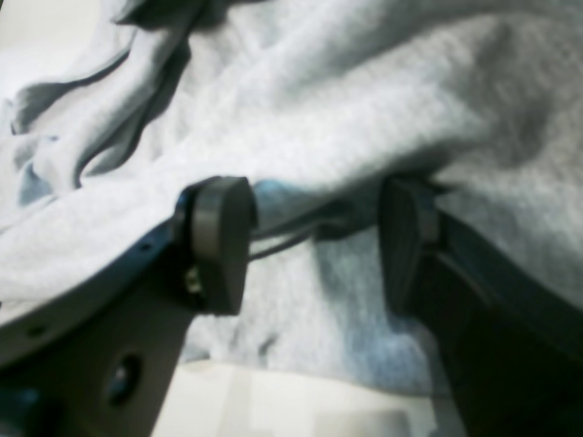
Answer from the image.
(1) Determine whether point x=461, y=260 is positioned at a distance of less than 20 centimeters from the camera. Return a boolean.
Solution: true
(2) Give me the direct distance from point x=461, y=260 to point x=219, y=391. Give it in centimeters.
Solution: approx 12.5 centimeters
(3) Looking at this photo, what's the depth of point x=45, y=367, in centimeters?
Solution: It's 5.1 centimeters away.
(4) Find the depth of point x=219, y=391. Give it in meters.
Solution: Roughly 0.148 meters from the viewpoint.
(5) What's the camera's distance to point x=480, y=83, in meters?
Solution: About 0.087 meters from the camera.
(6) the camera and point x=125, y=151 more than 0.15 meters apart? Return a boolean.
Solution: true
